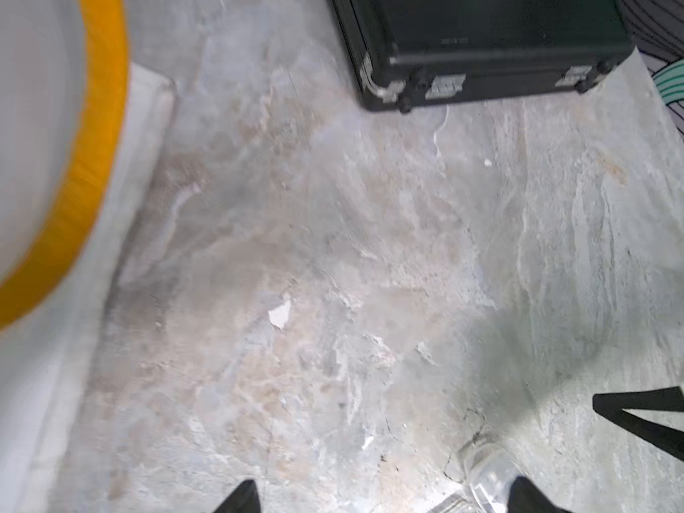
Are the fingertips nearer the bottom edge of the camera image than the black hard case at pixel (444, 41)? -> Yes.
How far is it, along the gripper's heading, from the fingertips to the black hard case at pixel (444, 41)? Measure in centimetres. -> ~27.6 centimetres.
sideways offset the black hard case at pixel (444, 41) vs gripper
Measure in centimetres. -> 4.9 centimetres to the right.
